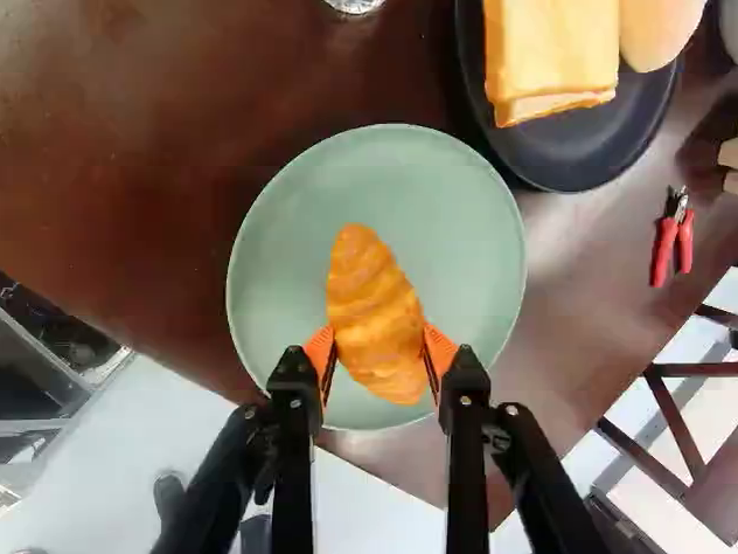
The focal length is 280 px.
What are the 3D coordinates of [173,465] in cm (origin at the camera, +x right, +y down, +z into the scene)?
(-73.1, 70.6, 102.4)

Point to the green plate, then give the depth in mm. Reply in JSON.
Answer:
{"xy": [472, 237], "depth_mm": 243}

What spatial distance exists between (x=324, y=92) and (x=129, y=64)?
110 millimetres

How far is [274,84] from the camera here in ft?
0.602

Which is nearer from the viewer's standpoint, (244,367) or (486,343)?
(244,367)

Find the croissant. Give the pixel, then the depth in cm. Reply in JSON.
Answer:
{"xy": [377, 312], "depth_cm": 16.5}

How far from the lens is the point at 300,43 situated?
181mm

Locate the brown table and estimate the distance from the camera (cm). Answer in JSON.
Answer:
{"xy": [123, 151], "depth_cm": 17.1}

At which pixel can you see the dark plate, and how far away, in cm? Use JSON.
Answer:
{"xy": [572, 168], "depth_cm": 25.6}

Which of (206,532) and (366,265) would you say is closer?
(206,532)

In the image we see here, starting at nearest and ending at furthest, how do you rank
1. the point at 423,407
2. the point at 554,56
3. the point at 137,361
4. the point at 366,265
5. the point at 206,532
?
the point at 206,532, the point at 366,265, the point at 554,56, the point at 423,407, the point at 137,361

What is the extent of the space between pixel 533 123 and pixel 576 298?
0.658 ft

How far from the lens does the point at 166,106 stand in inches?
6.74

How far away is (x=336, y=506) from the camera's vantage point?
129.5cm

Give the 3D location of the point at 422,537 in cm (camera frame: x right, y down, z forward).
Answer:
(31.3, 153.3, 154.7)

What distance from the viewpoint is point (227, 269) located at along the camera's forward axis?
20.3cm

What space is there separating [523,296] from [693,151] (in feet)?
0.902

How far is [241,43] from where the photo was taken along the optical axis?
173 mm

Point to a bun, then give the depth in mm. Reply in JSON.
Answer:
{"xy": [659, 26], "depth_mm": 198}

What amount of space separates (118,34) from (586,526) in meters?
0.301

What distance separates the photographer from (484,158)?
0.216m

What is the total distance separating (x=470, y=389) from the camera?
0.404 ft
